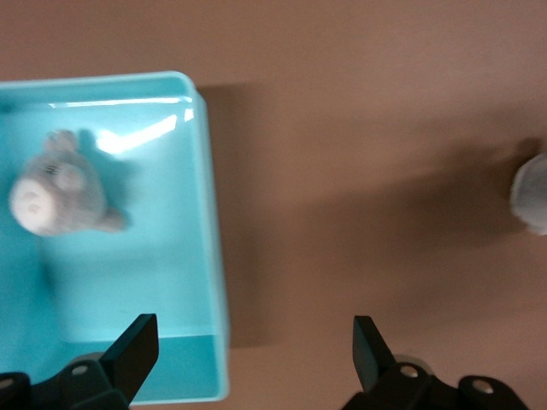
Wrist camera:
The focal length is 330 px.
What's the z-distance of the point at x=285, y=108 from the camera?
36.7 cm

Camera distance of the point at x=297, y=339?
44.4 cm

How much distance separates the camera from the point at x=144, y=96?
35.0 cm

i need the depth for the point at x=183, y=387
35.8 cm

